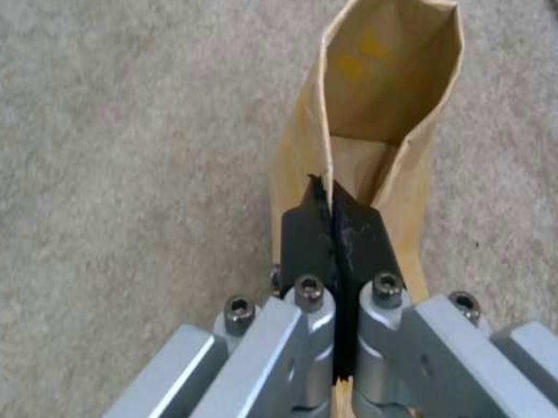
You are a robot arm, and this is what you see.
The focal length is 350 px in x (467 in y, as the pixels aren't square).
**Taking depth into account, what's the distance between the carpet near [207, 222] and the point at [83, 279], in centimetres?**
6.3 centimetres

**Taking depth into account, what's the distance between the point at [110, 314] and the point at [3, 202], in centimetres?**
7.1 centimetres

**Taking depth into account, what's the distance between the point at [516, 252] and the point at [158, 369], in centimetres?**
23.5 centimetres

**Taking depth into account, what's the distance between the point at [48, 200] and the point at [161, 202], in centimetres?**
5.6 centimetres

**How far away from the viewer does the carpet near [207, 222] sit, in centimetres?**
19.5 centimetres

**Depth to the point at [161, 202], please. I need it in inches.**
7.6 inches

